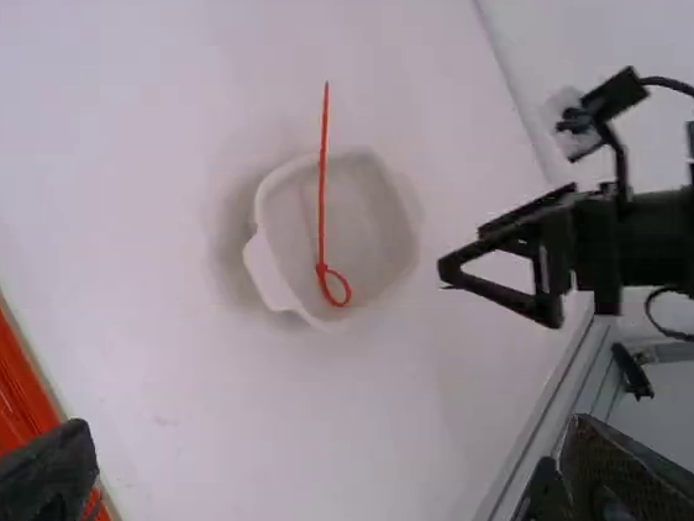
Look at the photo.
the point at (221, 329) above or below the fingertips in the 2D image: above
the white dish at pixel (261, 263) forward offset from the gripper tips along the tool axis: 24.9cm
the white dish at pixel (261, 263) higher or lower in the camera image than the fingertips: higher
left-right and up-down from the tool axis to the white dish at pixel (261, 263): left 4.9cm, then down 8.0cm
